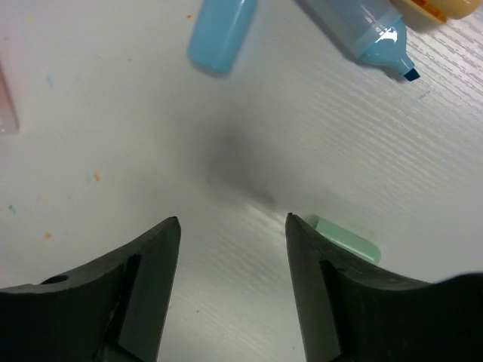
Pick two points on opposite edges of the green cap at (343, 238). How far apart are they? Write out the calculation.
Real span ~ 4.1 cm
Opposite edges: (315, 224), (380, 257)
Apparent span = sqrt((380 - 315)**2 + (257 - 224)**2) = 73 px
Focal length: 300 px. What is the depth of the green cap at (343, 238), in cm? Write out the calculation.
Depth = focal length * real span / apparent span = 300 * 4.1 / 73 = 16.8 cm
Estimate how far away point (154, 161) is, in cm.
18.3
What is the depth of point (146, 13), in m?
0.157
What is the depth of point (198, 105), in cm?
16.6
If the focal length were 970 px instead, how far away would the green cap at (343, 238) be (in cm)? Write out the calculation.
Depth = focal length * real span / apparent span = 970 * 4.1 / 73 = 54.5 cm
